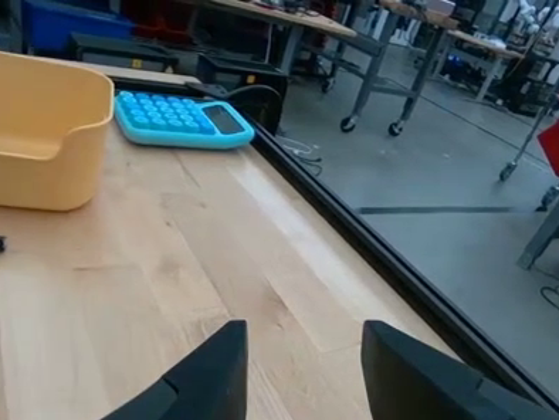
1. how far forward must the claw go to be level with the yellow tray at (34, 104)
Report lengths in millimeters. Answer in JSON.
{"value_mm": 362}
2. Which way must you shift to be aligned with the yellow tray at (34, 104): left or right? Answer in JSON.
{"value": "left"}
3. Robot, how far up or down in your own frame do you need to shift to line up with the yellow tray at (34, 104), in millimeters? Answer in JSON. Count down as positive.
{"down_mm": -39}
